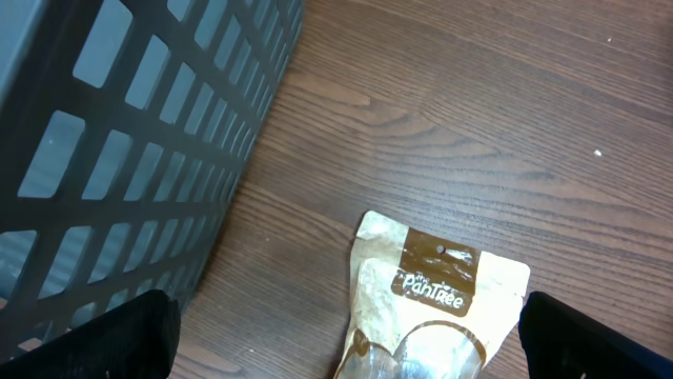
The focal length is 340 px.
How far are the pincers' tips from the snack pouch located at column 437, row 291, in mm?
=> 230 mm.
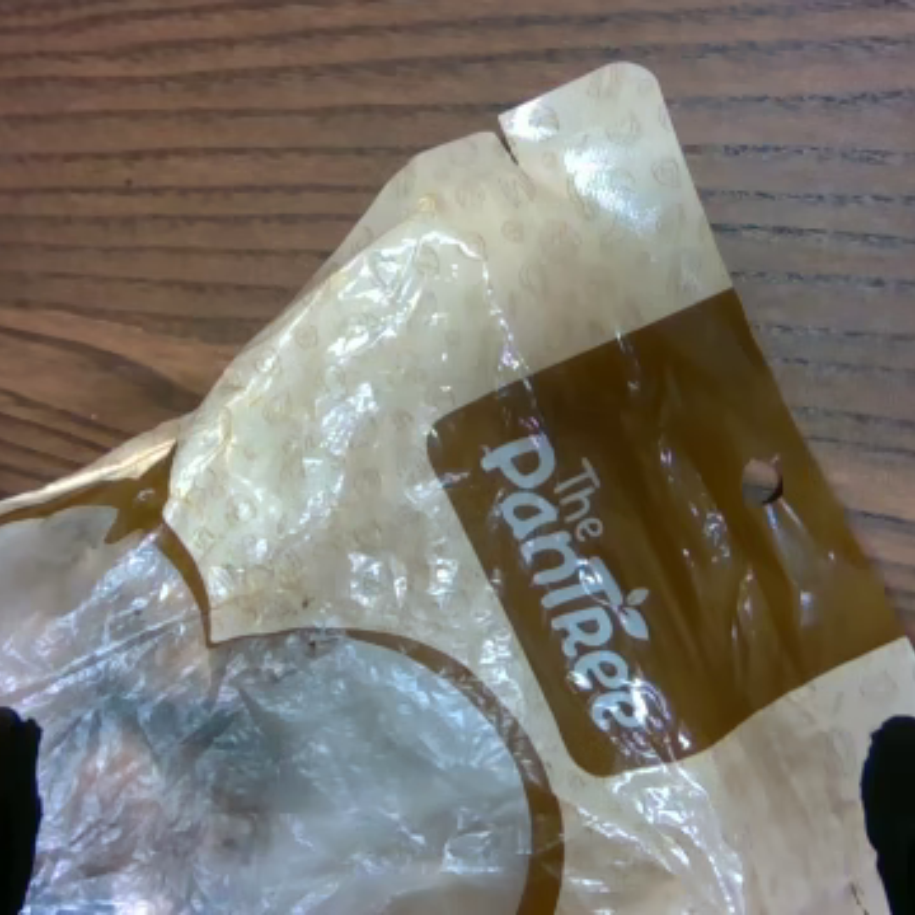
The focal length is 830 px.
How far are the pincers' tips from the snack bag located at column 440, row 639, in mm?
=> 57 mm.
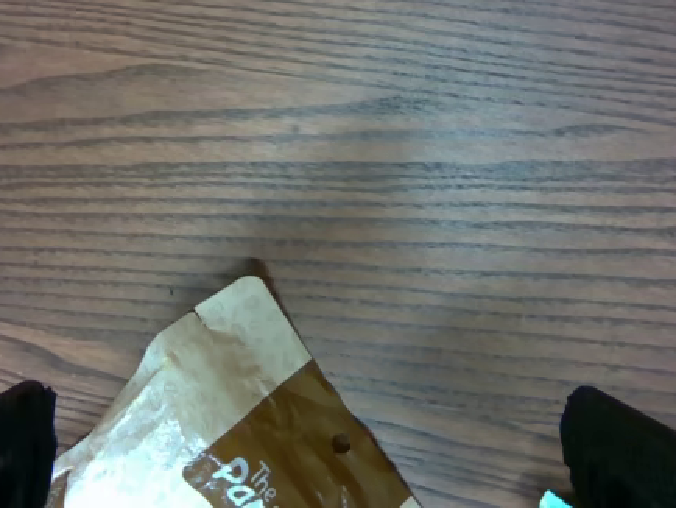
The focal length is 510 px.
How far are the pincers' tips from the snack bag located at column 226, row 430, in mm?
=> 103 mm.
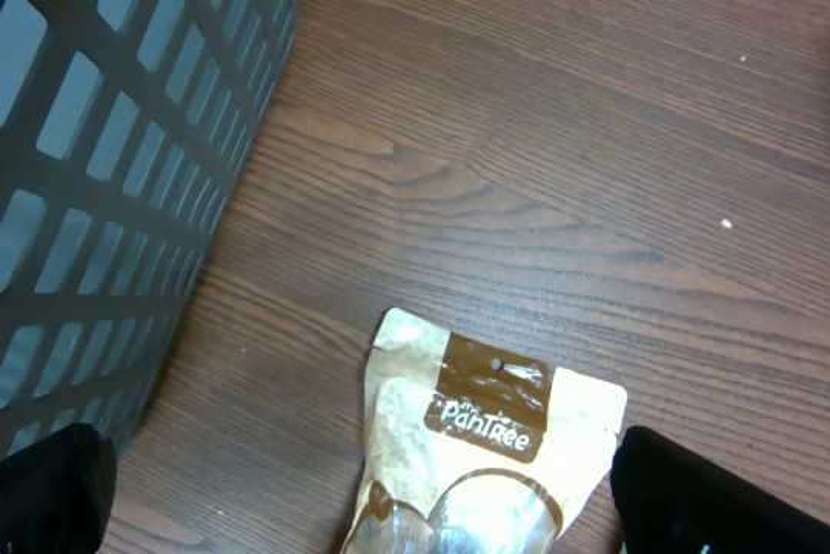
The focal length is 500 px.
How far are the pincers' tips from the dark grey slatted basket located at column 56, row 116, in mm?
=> 106 mm.
